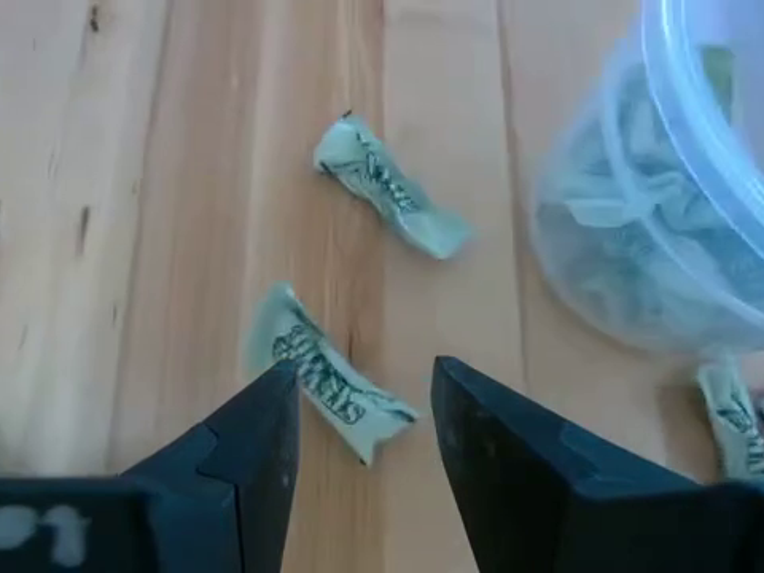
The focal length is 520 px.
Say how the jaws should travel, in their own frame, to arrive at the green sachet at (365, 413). right 0.1 cm, then down 2.4 cm, then forward 2.5 cm
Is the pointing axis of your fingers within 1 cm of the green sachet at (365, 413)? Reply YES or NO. NO
